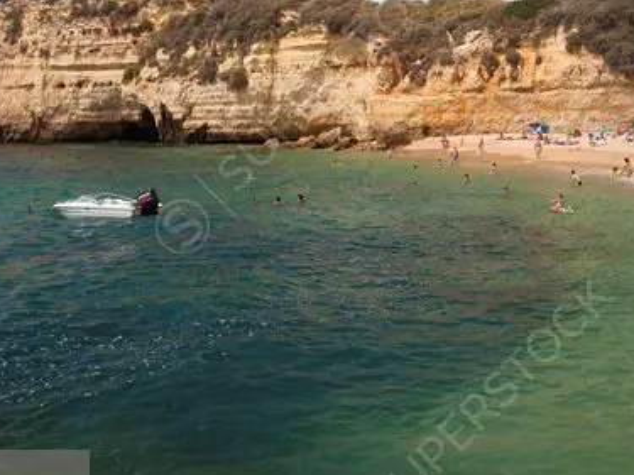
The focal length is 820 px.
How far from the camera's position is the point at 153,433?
34.6ft

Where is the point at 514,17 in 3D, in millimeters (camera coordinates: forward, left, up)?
(54911, -13858, 15419)

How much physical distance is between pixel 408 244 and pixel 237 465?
13502 mm

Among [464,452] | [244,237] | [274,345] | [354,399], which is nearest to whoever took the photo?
[464,452]

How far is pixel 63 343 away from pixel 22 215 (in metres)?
17.3

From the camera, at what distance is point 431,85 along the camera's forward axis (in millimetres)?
56460

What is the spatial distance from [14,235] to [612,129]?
121 ft

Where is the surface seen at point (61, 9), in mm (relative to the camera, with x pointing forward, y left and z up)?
(71687, 20902, 19383)

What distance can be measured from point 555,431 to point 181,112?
198 feet

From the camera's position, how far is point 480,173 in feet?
131

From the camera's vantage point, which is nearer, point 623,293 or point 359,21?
point 623,293

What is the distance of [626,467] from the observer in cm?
839

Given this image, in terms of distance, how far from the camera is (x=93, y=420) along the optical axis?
11080mm

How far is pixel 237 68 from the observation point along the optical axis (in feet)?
209

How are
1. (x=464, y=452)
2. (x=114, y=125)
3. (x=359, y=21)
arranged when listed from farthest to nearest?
(x=114, y=125) > (x=359, y=21) > (x=464, y=452)

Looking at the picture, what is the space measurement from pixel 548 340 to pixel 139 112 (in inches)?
2448

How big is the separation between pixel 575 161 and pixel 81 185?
24.6 metres

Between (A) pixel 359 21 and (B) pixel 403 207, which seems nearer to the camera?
(B) pixel 403 207

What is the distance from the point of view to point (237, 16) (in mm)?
65087

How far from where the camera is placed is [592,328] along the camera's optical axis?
13.4 metres

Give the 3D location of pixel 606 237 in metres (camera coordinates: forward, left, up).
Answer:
(21.29, -7.80, -0.02)

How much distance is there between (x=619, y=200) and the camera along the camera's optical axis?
27.8 m
